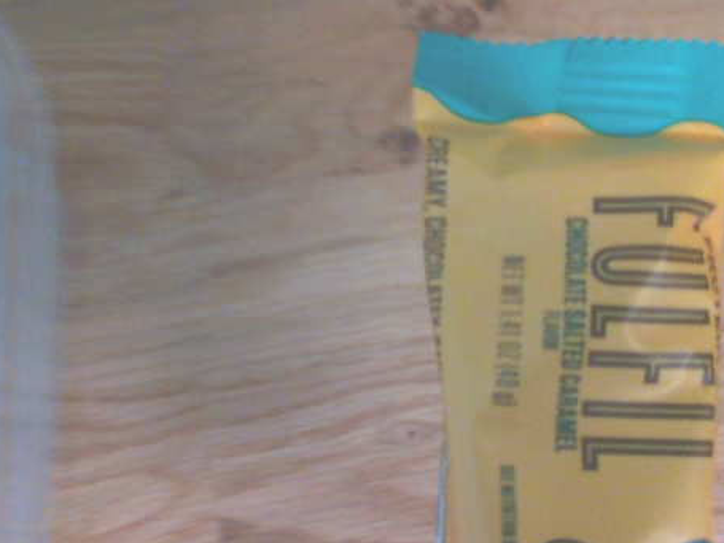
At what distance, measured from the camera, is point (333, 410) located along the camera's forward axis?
0.254 meters

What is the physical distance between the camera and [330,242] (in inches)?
10.26

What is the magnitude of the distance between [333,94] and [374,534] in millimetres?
119

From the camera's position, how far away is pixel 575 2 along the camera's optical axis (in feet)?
0.891

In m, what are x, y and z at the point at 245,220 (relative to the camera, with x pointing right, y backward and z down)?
(-0.032, -0.262, -0.014)

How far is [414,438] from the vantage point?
25.3 cm

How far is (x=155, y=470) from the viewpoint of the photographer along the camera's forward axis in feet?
0.832

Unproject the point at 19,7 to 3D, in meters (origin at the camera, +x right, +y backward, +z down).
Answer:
(-0.097, -0.274, -0.075)

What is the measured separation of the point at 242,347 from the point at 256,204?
0.039 metres

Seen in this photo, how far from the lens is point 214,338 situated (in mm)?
258

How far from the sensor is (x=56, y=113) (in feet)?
0.884

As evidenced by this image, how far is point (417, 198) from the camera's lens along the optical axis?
0.262m

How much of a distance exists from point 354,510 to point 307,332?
0.048 meters

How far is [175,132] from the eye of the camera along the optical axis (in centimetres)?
26.7

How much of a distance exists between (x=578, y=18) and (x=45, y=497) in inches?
7.62

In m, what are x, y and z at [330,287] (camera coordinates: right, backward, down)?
(-0.009, -0.259, 0.004)

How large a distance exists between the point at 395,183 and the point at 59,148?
0.094 metres

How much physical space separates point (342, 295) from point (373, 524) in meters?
0.060
